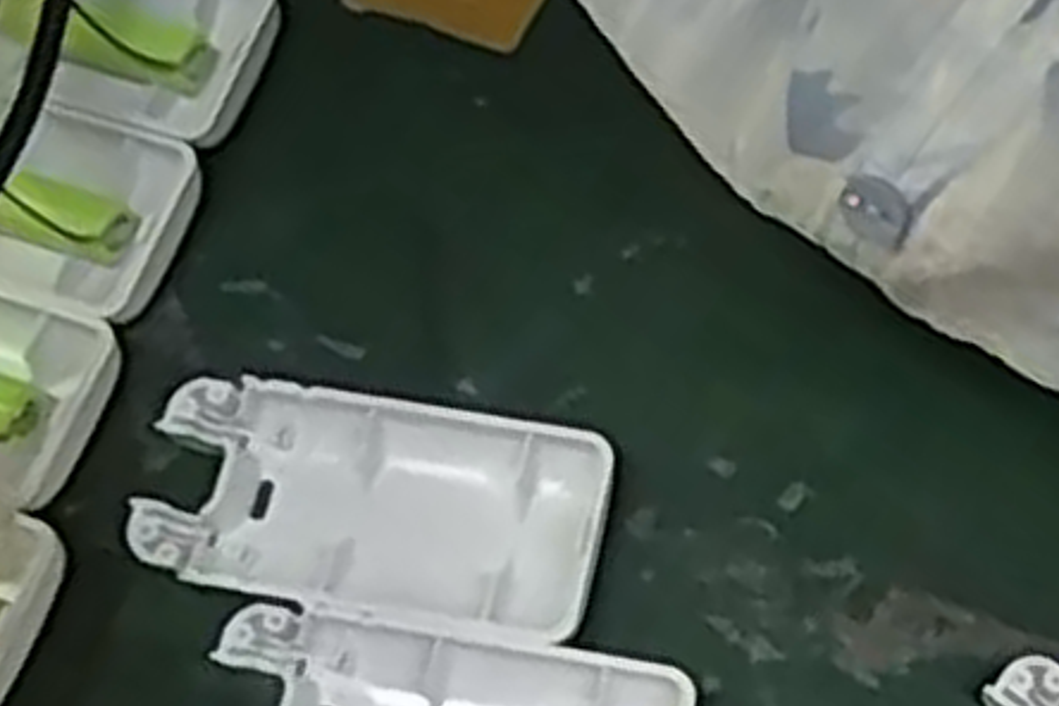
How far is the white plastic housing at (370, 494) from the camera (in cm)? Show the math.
Edges: (129, 503), (590, 587)
Actual size ≈ 9.8 cm
Size in pixels = √((590 - 129)² + (587 - 503)²) = 469 px
Focal length ≈ 1630 px
Depth = focal length · actual size / size in pixels = 1630 · 9.8 / 469 = 34.1 cm
